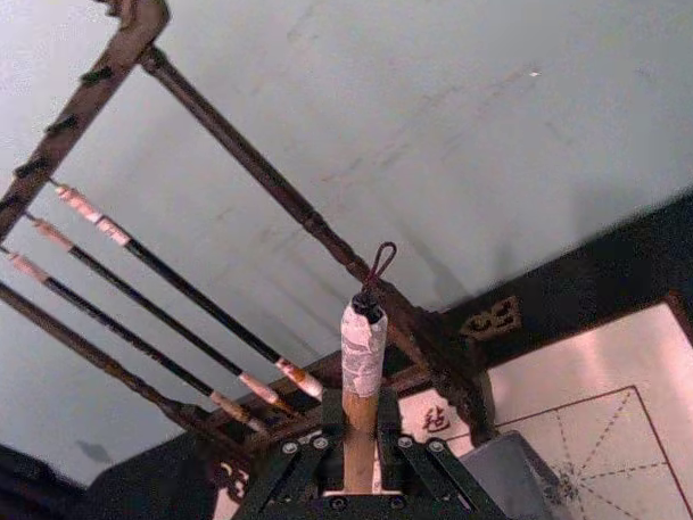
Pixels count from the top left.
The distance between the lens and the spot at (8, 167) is 0.42 meters.
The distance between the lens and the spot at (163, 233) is 0.45 meters.
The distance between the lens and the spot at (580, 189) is 0.37 meters.
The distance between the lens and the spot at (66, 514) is 0.87 meters.
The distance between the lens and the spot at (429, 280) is 0.45 meters.
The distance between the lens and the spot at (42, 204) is 0.45 meters.
